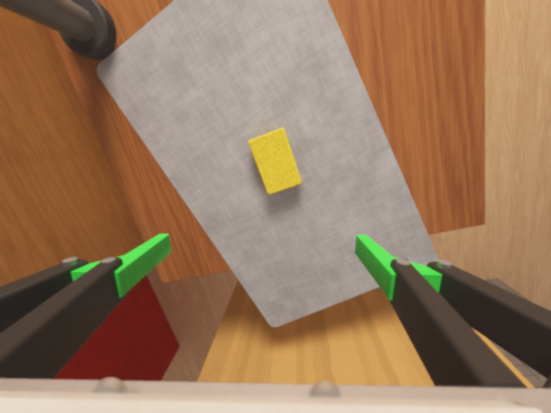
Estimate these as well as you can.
Input: Camera-to-point at column 143, row 229 range?
Output: 498 millimeters
Input: Looking from the camera, how much further away is the point at column 236, row 358 than the sponge at column 275, row 161?
Output: 236 millimeters
Input: Find the distance between the point at column 335, row 339 and the camera.
Output: 614 millimeters
